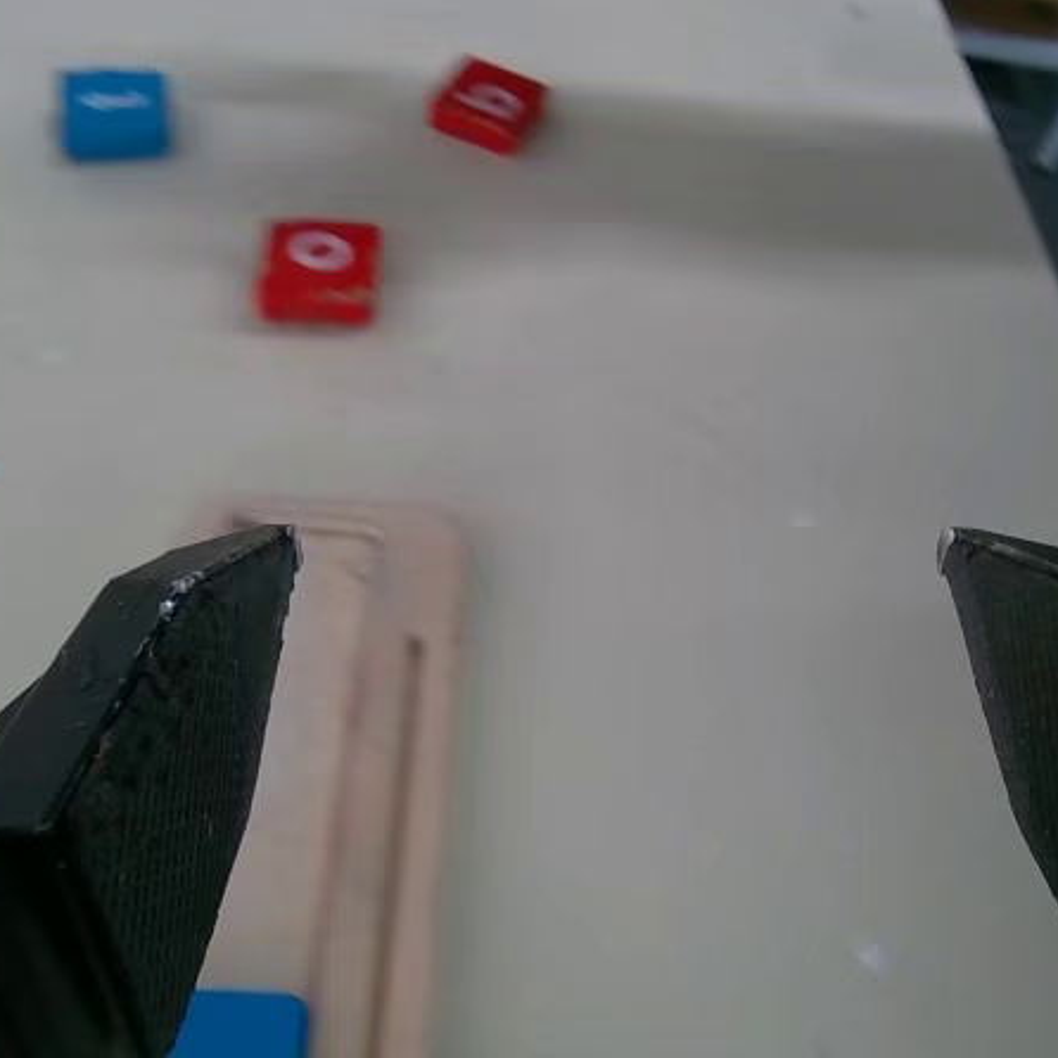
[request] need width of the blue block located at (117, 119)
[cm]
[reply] ~2.9 centimeters
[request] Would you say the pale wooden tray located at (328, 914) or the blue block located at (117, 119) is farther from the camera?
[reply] the blue block
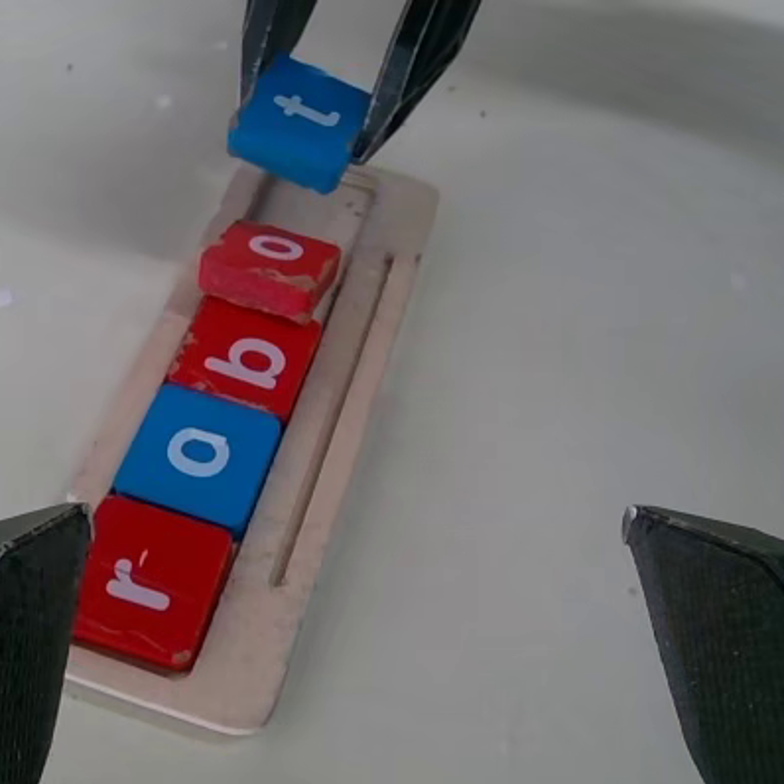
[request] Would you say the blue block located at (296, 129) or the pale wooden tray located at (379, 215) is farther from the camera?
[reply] the pale wooden tray
